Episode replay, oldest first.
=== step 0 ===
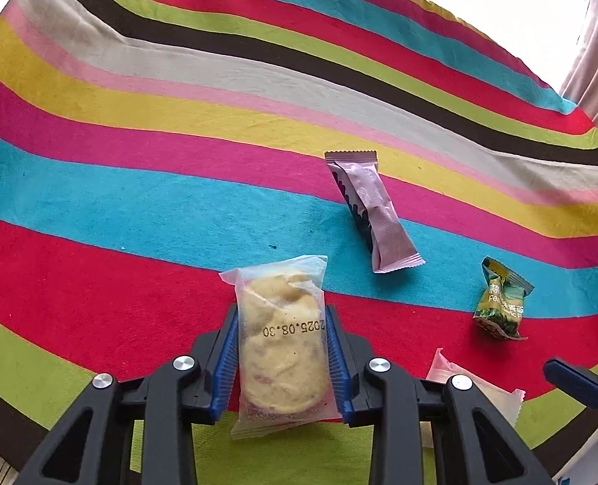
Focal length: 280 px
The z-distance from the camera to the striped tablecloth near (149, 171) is 16 centimetres.
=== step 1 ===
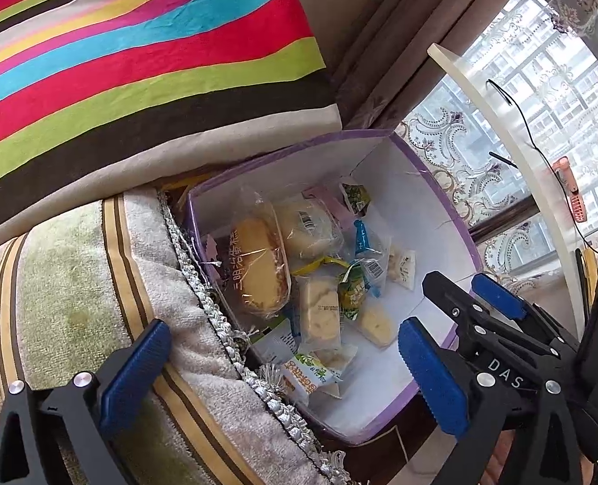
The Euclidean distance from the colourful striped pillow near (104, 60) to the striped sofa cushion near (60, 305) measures 25 centimetres.
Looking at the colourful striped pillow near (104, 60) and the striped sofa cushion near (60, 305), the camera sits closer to the striped sofa cushion.
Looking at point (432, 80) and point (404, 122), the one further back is point (404, 122).
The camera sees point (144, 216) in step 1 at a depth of 15 centimetres.
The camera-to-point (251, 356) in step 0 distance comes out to 10 centimetres.
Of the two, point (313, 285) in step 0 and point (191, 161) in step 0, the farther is point (191, 161) in step 0.
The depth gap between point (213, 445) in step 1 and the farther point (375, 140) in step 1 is 27 centimetres.
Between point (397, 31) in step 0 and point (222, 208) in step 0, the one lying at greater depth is point (397, 31) in step 0.
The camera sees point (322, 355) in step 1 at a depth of 28 centimetres.
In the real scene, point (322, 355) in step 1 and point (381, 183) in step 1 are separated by 27 centimetres, point to point.
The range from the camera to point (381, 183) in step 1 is 40 centimetres.
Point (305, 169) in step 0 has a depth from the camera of 19 centimetres.
